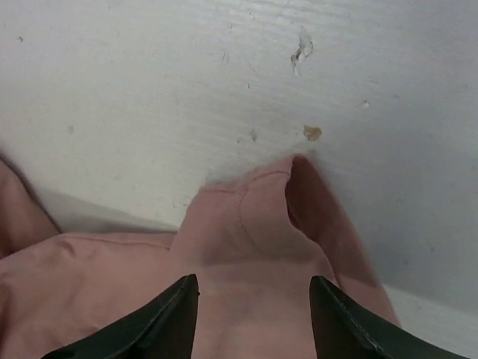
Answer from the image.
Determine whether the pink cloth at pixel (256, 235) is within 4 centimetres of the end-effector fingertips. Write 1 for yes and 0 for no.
1

